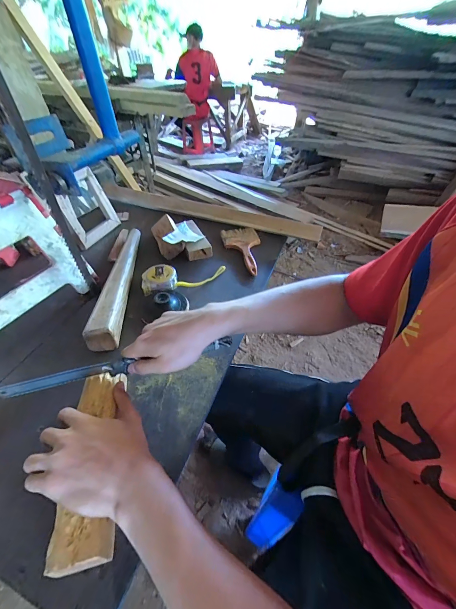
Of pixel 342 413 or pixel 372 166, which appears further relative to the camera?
pixel 372 166

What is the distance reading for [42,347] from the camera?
485 millimetres

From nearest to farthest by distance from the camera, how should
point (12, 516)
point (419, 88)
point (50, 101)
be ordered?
point (12, 516) → point (50, 101) → point (419, 88)

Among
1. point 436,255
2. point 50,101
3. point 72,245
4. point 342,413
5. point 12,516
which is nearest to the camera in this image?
point 436,255

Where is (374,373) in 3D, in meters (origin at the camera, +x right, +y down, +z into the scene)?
(0.178, 0.083, 0.331)

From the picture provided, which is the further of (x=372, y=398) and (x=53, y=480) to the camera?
(x=372, y=398)

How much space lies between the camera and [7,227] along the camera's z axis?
433mm

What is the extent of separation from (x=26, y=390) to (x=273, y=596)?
0.364m

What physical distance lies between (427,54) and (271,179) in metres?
1.245

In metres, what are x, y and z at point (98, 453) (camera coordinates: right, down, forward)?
(-0.133, 0.153, 0.282)

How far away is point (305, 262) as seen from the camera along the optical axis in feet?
6.096

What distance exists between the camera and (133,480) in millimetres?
269

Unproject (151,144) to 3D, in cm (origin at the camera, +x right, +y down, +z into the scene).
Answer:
(-66.3, -137.6, 236.1)

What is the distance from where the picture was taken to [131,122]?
202.5 centimetres

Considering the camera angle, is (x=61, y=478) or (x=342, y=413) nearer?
(x=61, y=478)

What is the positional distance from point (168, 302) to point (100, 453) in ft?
0.923

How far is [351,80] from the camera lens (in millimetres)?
2001

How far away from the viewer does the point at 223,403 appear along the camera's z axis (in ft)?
1.932

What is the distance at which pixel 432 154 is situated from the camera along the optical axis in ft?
6.047

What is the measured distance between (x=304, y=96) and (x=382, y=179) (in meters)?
0.923

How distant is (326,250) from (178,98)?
125.2cm

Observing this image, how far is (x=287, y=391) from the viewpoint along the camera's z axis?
1.944ft

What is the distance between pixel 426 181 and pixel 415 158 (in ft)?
0.579
